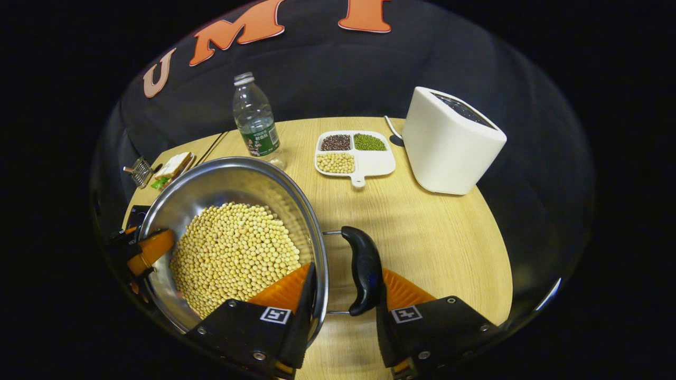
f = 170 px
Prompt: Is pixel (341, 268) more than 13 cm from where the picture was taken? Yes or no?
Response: Yes

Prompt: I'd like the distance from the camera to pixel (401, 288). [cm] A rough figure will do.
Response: 9 cm

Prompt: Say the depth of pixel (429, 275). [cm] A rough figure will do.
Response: 20 cm

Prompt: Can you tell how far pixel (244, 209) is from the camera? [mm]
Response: 202 mm

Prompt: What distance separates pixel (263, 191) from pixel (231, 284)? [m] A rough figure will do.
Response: 0.13 m

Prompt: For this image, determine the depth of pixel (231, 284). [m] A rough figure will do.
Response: 0.15 m

